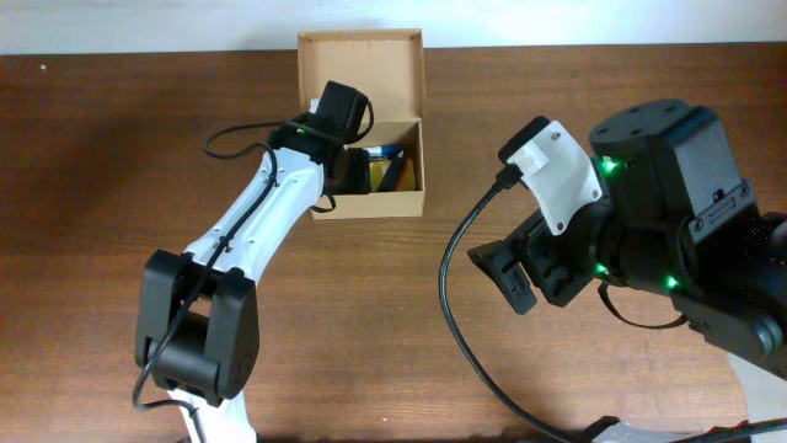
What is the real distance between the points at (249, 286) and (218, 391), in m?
0.102
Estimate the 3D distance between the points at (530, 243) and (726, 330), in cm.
14.8
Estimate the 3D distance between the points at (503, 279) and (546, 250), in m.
0.040
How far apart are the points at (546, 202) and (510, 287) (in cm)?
13.2
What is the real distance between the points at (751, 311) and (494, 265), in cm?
18.1
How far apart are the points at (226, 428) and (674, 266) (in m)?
0.465
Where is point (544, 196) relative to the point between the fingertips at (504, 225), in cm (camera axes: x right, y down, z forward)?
3.8, -2.8, 0.4
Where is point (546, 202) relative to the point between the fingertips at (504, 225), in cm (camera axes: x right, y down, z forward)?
4.1, -2.2, 0.7
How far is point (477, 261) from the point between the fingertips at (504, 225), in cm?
5.1
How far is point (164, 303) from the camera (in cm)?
47.1
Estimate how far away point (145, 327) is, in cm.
48.2
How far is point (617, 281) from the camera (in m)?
0.401
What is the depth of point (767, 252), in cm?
28.9
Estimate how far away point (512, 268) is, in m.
0.439
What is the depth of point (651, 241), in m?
0.360
